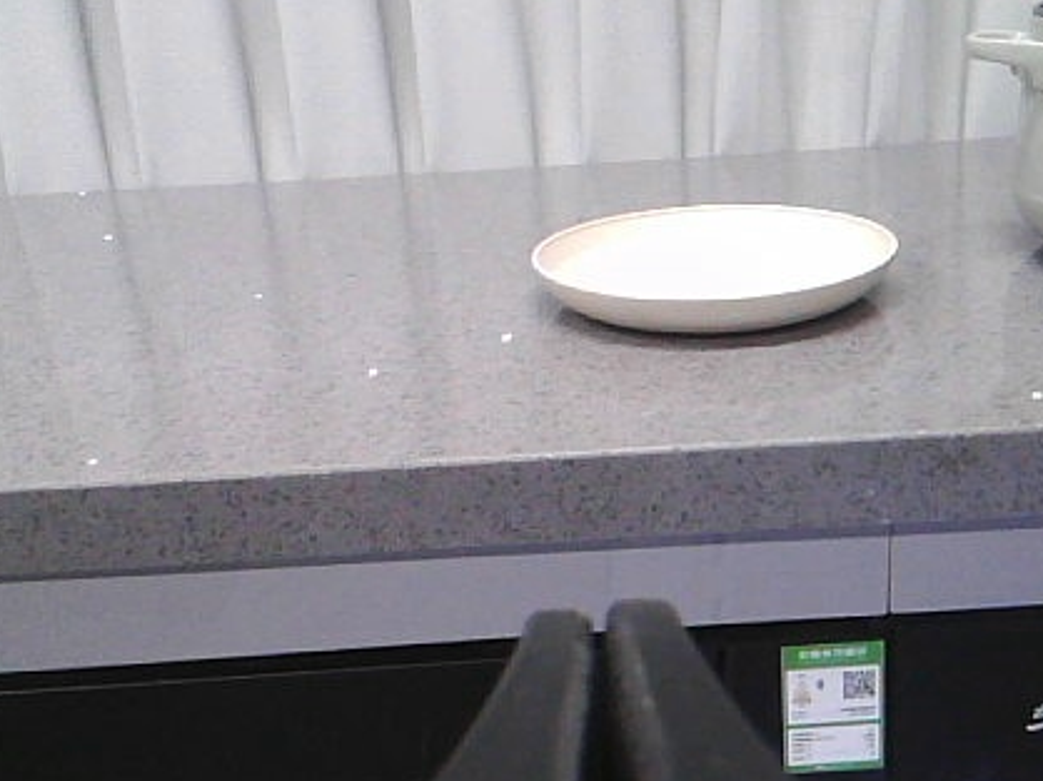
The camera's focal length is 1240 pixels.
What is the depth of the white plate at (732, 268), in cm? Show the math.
Actual size ~ 18.8 cm
Edges: (535, 268), (884, 268)
Apparent size = 884 - 535 = 349 px
Distance from the camera = focal length * actual size / apparent size = 1240 * 18.8 / 349 = 66.8 cm
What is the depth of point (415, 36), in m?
1.054
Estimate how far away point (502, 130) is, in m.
1.091
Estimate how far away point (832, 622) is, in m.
0.531
